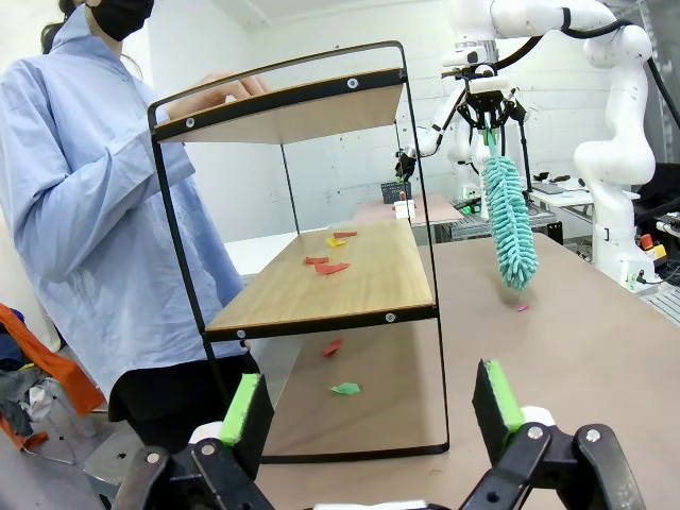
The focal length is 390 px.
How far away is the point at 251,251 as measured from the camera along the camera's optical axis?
1410 millimetres

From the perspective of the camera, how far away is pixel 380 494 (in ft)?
0.984

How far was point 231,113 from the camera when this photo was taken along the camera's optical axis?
10.60 inches

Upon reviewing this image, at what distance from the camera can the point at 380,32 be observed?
10.655 feet

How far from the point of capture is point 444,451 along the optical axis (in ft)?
1.105

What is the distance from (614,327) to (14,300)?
76.01 inches

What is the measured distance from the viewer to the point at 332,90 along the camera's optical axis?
254 millimetres

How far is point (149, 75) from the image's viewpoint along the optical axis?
166.8 cm

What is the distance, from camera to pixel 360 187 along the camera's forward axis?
359.9cm

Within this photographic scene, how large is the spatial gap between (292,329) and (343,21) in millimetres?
3770

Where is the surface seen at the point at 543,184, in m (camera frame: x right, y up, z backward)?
(1.391, 0.524, -2.348)

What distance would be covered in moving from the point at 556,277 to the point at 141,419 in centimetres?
78.7

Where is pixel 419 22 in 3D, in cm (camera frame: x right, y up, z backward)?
(76.9, 231.7, -319.7)

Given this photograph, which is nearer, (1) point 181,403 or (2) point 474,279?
(1) point 181,403

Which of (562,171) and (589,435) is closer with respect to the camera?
(589,435)

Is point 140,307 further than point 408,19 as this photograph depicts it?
No

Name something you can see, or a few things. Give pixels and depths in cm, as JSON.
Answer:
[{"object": "shelf", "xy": [330, 282], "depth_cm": 39.3}]

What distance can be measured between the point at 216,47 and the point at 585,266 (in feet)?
9.575
